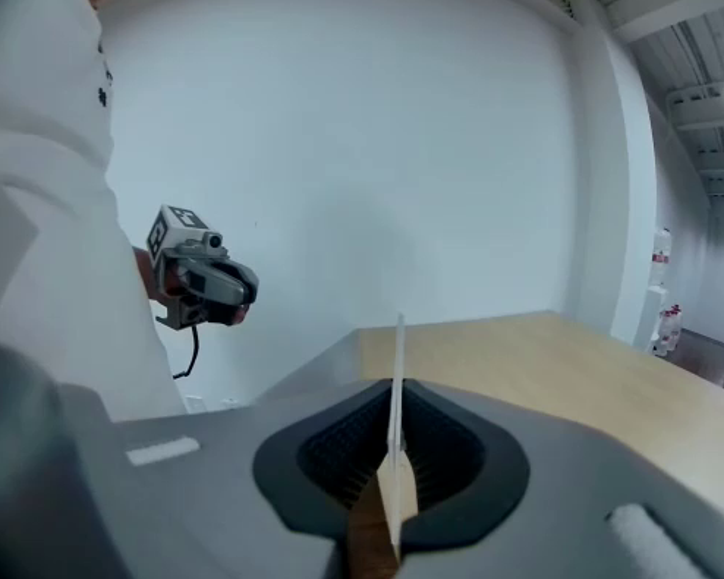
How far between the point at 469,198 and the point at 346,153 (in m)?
0.510

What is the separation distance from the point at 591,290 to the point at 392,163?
1.285 metres

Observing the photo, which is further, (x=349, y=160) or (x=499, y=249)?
(x=499, y=249)

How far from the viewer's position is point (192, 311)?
0.316 m

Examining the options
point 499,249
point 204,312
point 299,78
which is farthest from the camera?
point 499,249

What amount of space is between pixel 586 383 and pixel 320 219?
39.19 inches

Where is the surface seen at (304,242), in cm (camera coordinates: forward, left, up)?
(78.8, 21.1, 16.7)

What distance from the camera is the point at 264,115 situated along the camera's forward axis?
660 millimetres

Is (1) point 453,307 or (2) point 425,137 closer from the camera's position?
(2) point 425,137

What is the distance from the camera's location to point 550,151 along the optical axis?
726 millimetres

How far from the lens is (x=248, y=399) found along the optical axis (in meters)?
0.939

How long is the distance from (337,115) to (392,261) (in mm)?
585

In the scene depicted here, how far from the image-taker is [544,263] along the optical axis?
86.7cm

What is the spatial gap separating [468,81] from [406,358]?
1133 millimetres

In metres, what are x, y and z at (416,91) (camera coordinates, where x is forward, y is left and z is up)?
(0.655, -0.188, 0.770)

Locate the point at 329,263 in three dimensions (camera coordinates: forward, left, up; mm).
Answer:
(811, 122, 96)

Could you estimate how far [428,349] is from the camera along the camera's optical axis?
2.265 ft

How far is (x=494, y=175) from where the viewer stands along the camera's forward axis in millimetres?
752

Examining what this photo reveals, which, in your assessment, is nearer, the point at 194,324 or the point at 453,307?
the point at 194,324

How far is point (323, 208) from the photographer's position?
76.1 cm

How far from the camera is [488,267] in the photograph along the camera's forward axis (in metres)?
0.852

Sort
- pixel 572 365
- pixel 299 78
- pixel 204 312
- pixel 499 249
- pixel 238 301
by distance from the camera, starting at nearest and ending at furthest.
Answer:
pixel 238 301 → pixel 204 312 → pixel 572 365 → pixel 299 78 → pixel 499 249

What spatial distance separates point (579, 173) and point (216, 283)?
5.125 ft
